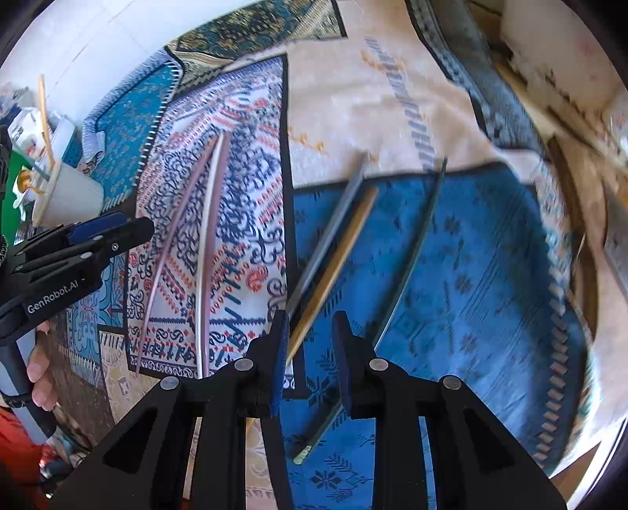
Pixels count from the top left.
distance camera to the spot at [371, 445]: 0.12 meters.
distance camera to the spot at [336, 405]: 0.13 meters.
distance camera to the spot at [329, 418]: 0.13 meters.
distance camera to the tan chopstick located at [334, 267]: 0.14 meters.
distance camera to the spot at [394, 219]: 0.15 meters.
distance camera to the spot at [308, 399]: 0.13 meters.
